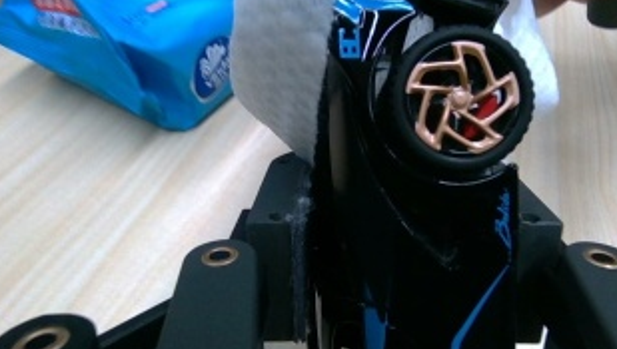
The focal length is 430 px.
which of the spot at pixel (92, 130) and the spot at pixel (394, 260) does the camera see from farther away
spot at pixel (92, 130)
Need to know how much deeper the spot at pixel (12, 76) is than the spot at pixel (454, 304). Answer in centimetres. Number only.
20.7
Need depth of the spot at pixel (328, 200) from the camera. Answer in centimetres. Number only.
8.3
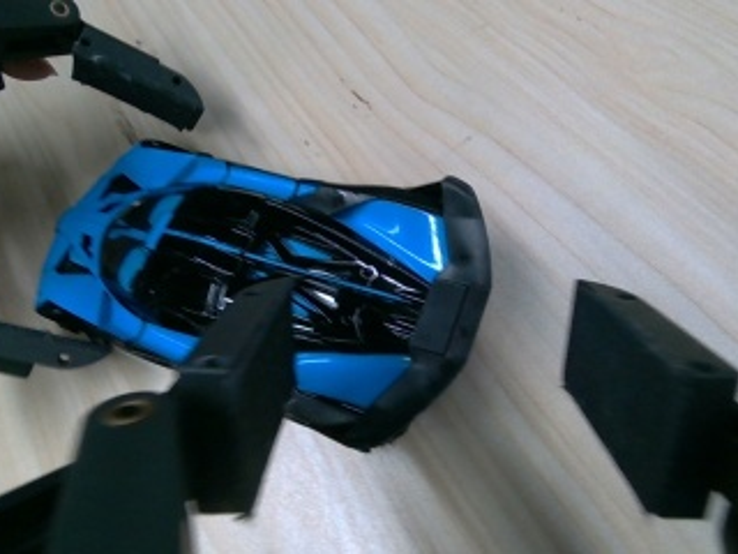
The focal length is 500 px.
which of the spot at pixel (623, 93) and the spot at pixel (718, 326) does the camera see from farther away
spot at pixel (623, 93)
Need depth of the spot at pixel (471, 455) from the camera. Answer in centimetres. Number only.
13.5
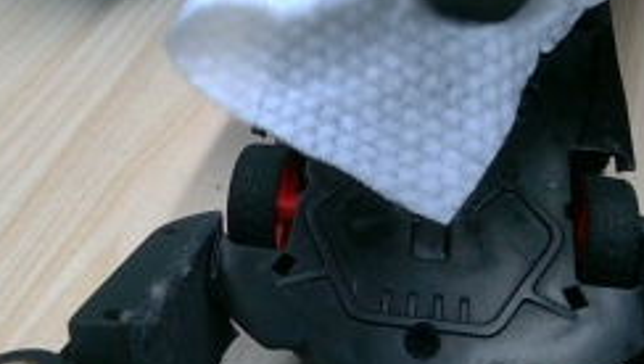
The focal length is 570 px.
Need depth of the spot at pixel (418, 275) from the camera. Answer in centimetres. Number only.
7.5
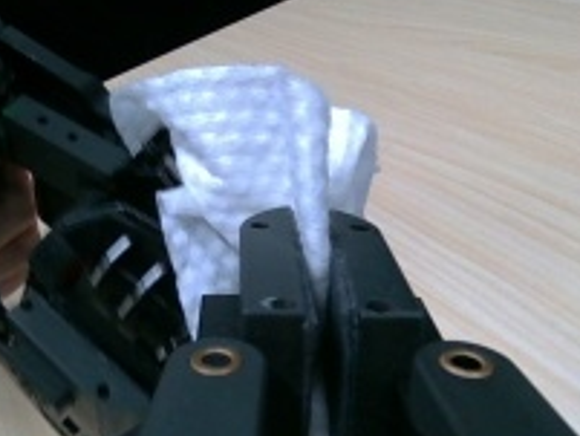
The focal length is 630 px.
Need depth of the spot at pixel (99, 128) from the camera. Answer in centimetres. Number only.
17.8
